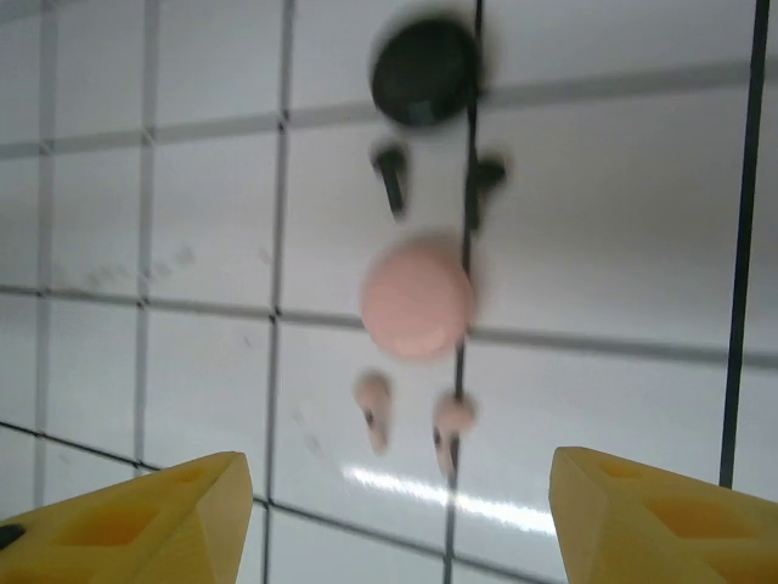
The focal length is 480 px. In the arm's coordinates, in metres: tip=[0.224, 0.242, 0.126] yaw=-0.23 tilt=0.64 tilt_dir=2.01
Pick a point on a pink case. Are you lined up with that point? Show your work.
Pink case: pixel (416, 296)
Going straight down, the gripper lands at: (516, 383)
Gap right in the image ≈ -0.037 m
Gap up in the image ≈ 0.038 m
Image right, in the arm's axes = (cos(yaw), sin(yaw)) = (cos(-0.23), sin(-0.23)) = (0.974, -0.228)
Image up, in the arm's axes = (-sin(yaw), cos(yaw)) = (0.228, 0.974)
Move = gap right * image right + gap up * image up = -0.037 * (0.974, -0.228) + 0.038 * (0.228, 0.974) = (-0.027, 0.045) m
New position = tip + move = (0.224, 0.242) + (-0.027, 0.045) = (0.197, 0.287) m
Length of the move = sqrt((-0.027)^2 + 0.045^2) = 0.052 m
Lined up (within 0.02 m)? 0.052 >= 0.02, so no
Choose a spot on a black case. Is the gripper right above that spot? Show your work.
Black case: pixel (423, 71)
Going straight down, the gripper lands at: (516, 383)
Gap right in the image ≈ -0.029 m
Gap up in the image ≈ 0.129 m
Image right, in the arm's axes = (cos(yaw), sin(yaw)) = (cos(-0.23), sin(-0.23)) = (0.974, -0.228)
Image up, in the arm's axes = (-sin(yaw), cos(yaw)) = (0.228, 0.974)
Move = gap right * image right + gap up * image up = -0.029 * (0.974, -0.228) + 0.129 * (0.228, 0.974) = (0.001, 0.132) m
New position = tip + move = (0.224, 0.242) + (0.001, 0.132) = (0.225, 0.374) m
Length of the move = sqrt(0.001^2 + 0.132^2) = 0.132 m
Lined up (within 0.02 m)? 0.132 >= 0.02, so no
